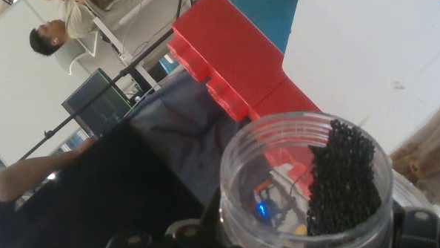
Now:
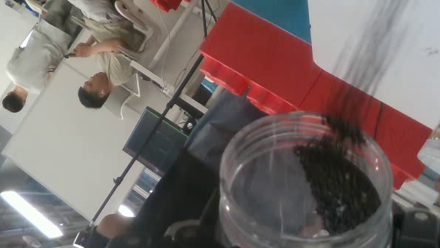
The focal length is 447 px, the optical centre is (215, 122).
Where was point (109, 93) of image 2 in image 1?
[62, 43]
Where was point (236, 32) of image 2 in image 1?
[213, 18]
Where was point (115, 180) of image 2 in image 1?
[45, 133]
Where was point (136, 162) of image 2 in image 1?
[73, 120]
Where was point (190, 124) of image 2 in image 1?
[137, 97]
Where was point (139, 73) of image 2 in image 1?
[100, 32]
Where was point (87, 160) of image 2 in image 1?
[21, 105]
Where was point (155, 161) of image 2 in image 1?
[92, 124]
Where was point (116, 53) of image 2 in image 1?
[80, 4]
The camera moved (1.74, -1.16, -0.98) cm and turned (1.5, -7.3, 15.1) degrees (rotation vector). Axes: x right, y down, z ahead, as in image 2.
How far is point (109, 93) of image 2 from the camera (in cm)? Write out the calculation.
Same point in image 1: (62, 43)
Lens distortion: small
Corrected for the turn = (62, 43) rotated by (-1.5, 7.3, -15.1) degrees = (110, 91)
Parallax in y = 91 - 93 = -2 px, too small to triangulate
Depth ≈ 297.8 cm
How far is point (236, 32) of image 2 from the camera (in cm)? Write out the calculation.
Same point in image 1: (213, 18)
Lens distortion: small
Corrected for the turn = (213, 18) rotated by (-1.5, 7.3, -15.1) degrees = (244, 26)
Parallax in x = 244 - 236 = 8 px, too small to triangulate
Depth ≈ 109.8 cm
